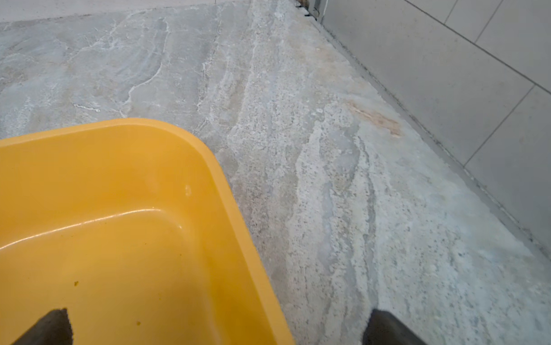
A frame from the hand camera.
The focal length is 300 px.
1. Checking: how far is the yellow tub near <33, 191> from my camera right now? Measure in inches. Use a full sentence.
The camera sees the yellow tub near <33, 191> at a depth of 5.9in.
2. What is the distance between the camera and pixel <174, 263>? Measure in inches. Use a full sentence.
From the lens, pixel <174, 263> is about 6.9in away.
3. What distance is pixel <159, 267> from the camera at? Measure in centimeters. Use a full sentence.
The distance from the camera to pixel <159, 267> is 17.2cm.
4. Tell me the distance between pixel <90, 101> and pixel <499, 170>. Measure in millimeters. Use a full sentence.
Taking depth into account, pixel <90, 101> and pixel <499, 170> are 378mm apart.
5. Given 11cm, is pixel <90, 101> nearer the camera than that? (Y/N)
N
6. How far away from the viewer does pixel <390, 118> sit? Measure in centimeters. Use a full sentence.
The depth of pixel <390, 118> is 29.9cm.
